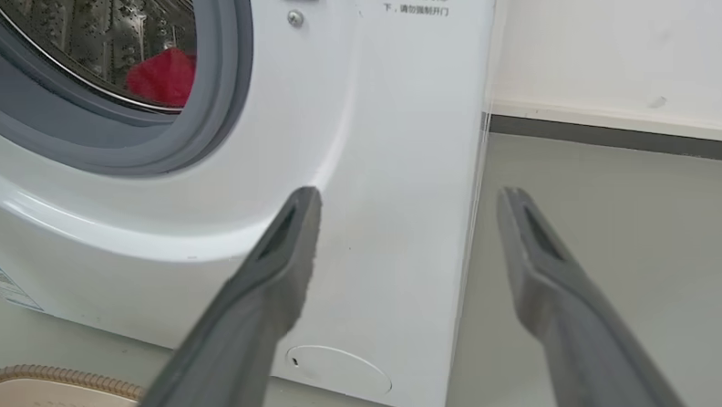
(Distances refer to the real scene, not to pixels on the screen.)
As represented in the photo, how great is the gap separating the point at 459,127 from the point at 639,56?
2.212ft

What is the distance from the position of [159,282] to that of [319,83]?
0.298 m

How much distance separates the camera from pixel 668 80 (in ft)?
2.352

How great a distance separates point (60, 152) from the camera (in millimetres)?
390

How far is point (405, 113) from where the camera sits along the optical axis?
0.766 feet

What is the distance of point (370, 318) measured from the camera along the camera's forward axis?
0.392m

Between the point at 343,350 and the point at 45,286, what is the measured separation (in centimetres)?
37.6

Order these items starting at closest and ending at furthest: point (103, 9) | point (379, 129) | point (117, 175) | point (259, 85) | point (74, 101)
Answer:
1. point (379, 129)
2. point (259, 85)
3. point (117, 175)
4. point (74, 101)
5. point (103, 9)

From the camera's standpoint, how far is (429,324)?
1.222ft

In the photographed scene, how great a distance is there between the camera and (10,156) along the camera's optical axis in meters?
0.421

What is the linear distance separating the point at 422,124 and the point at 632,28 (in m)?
0.663

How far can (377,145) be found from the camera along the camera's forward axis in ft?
0.835

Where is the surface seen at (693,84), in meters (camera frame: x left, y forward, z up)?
(-0.573, 0.705, 0.205)

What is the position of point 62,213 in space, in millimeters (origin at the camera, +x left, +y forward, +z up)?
(284, 448, -9)

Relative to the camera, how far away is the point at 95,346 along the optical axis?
2.055 feet

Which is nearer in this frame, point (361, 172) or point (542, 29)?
point (361, 172)

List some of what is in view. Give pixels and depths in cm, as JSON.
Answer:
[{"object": "dark skirting", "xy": [678, 141], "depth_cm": 77.5}]

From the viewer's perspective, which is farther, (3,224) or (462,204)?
(3,224)
